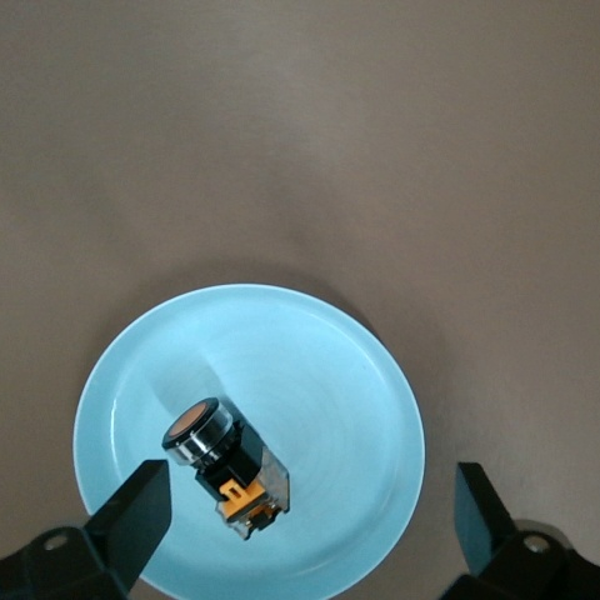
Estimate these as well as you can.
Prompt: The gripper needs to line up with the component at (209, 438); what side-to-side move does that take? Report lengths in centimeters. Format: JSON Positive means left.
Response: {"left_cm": 5.5}

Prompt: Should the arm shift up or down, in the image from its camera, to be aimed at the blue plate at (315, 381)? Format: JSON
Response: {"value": "up"}

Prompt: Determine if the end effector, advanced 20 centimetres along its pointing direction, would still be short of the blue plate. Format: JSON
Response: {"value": false}

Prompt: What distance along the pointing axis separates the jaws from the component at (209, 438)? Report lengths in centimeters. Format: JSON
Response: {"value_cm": 7.1}

